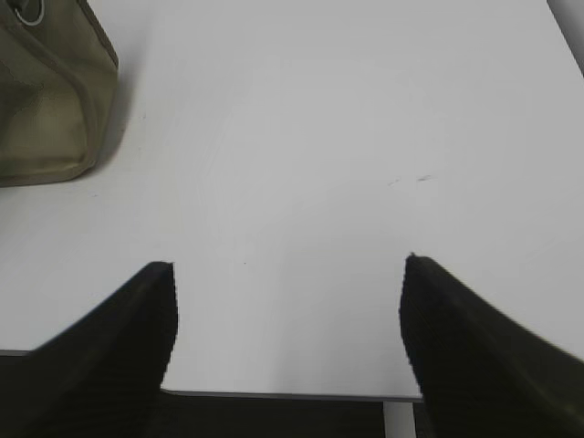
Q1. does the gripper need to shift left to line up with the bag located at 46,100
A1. Yes

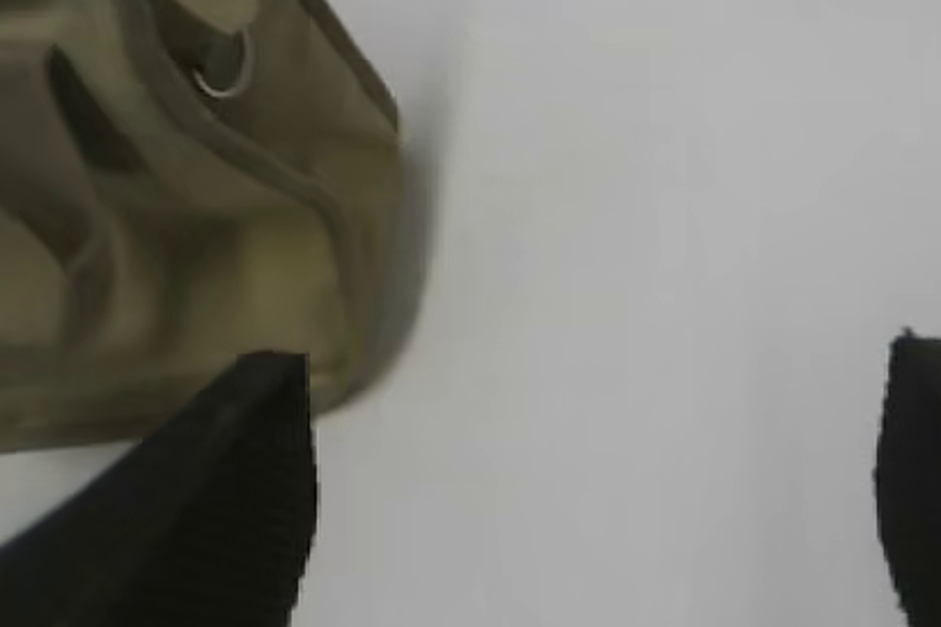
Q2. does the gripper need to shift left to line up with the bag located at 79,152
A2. Yes

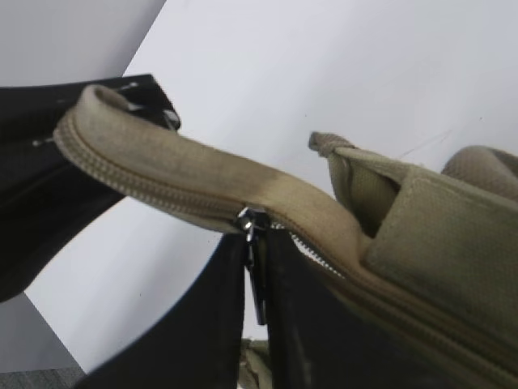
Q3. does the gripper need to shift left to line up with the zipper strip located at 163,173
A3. Yes

